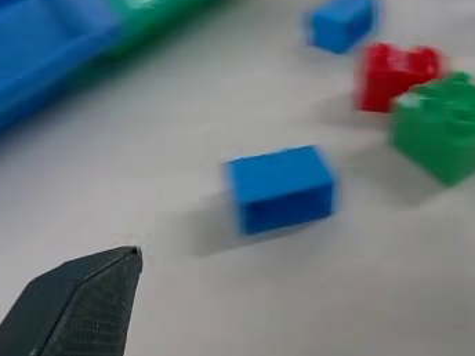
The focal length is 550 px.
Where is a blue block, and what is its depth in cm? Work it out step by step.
Location: (282, 188)
Edge pixels: (235, 198), (333, 177)
Size in pixels = √((333 − 235)² + (198 − 177)²) = 100 px
Actual size ≈ 3.3 cm
Distance from the camera = focal length × actual size / size in pixels = 550 × 3.3 / 100 = 18.1 cm
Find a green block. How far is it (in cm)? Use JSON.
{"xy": [454, 126], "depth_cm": 19.1}
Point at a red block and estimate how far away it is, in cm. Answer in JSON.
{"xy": [392, 71], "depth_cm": 21.7}
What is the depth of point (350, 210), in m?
0.191
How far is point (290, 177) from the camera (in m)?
0.178
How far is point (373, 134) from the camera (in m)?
0.220
